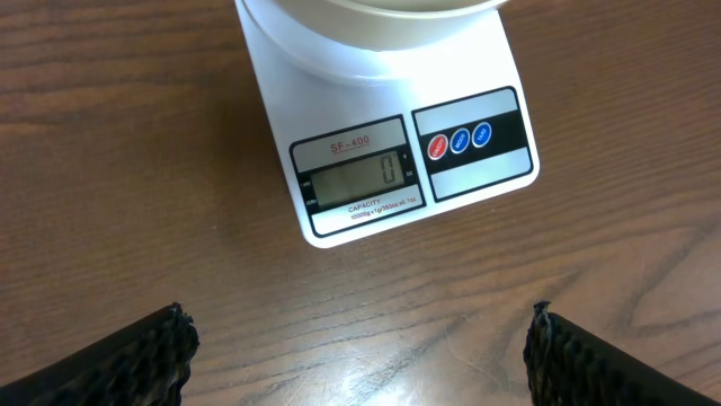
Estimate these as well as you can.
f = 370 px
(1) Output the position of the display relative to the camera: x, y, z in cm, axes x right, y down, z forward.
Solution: (-0.4, -1.4, 20.8)
